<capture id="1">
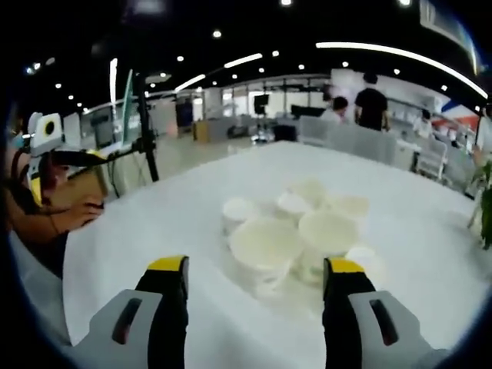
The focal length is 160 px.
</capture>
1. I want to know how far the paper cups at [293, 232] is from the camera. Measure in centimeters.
Roughly 17.8 cm from the viewpoint.
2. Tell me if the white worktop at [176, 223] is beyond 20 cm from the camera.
yes
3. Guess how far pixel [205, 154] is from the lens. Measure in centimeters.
It's about 403.4 cm away.
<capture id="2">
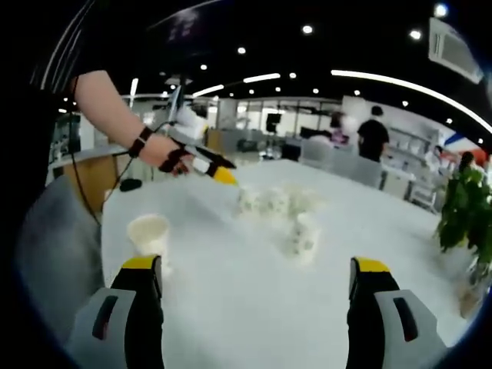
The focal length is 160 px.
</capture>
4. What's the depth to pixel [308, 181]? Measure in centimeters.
79.4 cm from the camera.
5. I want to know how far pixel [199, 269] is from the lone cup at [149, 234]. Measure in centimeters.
It's about 10.5 cm.
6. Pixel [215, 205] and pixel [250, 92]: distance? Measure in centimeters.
Roughly 631.3 cm.
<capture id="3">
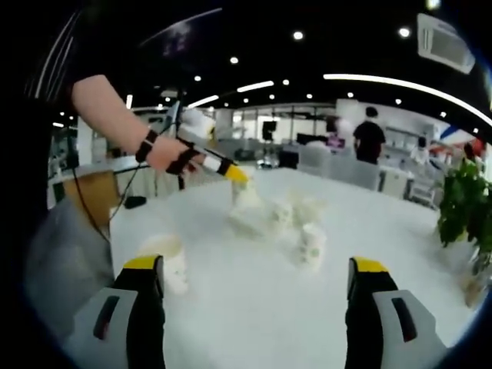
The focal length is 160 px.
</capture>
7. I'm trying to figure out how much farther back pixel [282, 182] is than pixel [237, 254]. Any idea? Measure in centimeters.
It's 55.7 cm farther away.
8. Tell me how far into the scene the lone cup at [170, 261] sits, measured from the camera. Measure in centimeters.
The camera is 19.1 cm from the lone cup at [170, 261].
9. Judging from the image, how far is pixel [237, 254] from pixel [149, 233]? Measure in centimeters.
The distance is about 25.5 cm.
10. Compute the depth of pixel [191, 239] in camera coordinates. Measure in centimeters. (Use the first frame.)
Roughly 26.9 cm.
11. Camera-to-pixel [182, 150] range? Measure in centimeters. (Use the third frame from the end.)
I'd say 448.5 cm.
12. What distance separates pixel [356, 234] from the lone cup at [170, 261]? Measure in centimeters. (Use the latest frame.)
Around 48.8 cm, point to point.
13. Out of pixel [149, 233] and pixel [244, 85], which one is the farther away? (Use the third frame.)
The farther one is pixel [244, 85].
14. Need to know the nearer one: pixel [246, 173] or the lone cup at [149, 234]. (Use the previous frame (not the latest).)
Looks like the lone cup at [149, 234].
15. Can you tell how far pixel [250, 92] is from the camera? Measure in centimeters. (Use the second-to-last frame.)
It's about 557.1 cm away.
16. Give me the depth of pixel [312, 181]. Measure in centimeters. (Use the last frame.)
96.1 cm.
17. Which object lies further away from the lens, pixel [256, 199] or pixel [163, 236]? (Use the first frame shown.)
It's pixel [256, 199].
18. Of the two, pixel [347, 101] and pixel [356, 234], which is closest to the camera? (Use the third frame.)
Pixel [356, 234] is closer to the camera.
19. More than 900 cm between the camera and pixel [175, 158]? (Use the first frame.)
no
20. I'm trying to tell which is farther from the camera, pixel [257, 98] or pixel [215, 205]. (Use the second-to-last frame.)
My answer is pixel [257, 98].
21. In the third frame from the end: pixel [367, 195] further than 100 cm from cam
no
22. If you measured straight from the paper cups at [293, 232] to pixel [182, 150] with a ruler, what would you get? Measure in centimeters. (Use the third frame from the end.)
Approximately 495.6 cm.
